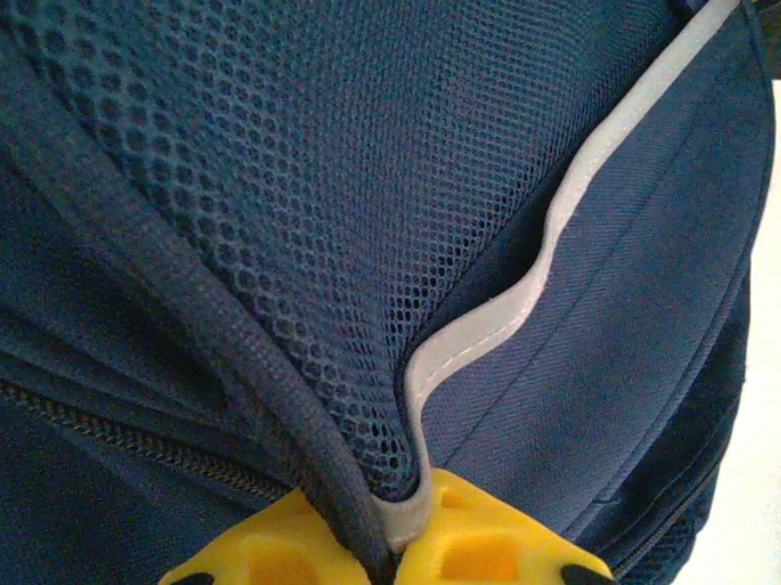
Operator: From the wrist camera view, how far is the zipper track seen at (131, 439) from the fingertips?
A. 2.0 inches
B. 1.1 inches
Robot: A.
